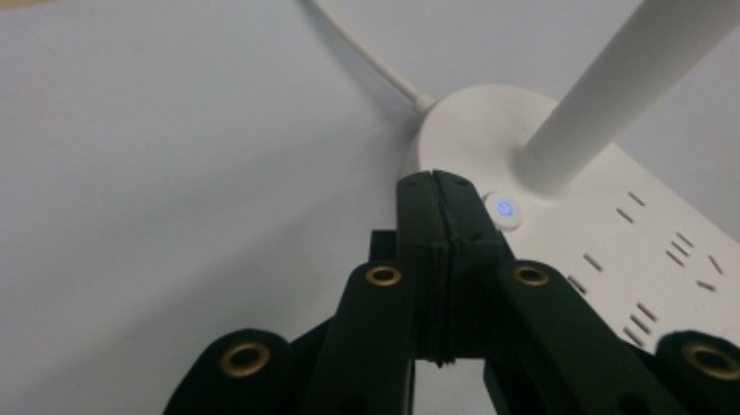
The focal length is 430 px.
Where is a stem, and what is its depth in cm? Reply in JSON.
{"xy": [652, 53], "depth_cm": 11.3}
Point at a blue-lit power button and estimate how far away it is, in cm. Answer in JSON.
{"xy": [504, 208], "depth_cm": 15.6}
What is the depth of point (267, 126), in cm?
19.0
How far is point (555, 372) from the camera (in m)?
0.052
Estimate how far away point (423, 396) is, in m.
0.144
